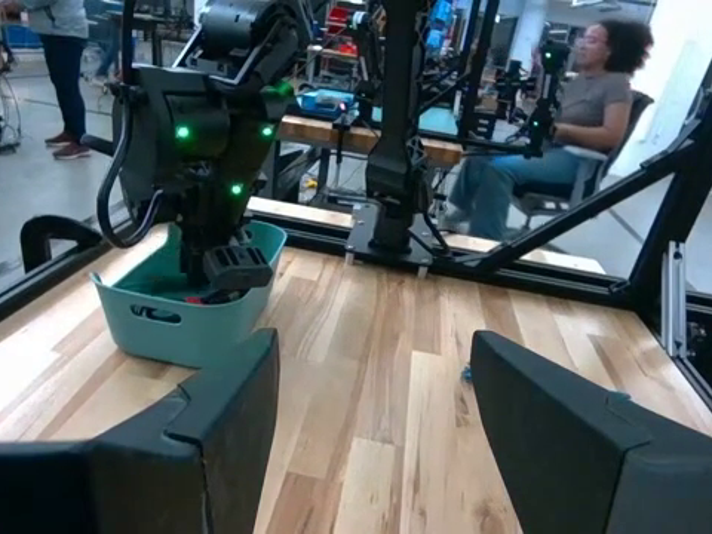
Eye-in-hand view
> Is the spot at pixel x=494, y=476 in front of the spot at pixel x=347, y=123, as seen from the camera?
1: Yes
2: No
1
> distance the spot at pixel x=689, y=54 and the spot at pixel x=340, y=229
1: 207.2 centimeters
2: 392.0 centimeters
2
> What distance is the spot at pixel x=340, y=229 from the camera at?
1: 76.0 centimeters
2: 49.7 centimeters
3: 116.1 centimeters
1
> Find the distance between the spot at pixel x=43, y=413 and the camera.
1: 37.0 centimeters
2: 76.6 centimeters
1
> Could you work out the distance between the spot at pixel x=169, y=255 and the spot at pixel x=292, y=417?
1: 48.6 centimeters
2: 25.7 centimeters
2
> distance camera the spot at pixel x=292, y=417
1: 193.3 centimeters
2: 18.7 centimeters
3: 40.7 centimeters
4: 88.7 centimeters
3
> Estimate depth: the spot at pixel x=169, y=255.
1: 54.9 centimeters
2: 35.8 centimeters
1
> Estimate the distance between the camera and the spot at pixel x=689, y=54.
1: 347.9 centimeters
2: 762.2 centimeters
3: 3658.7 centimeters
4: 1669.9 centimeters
1
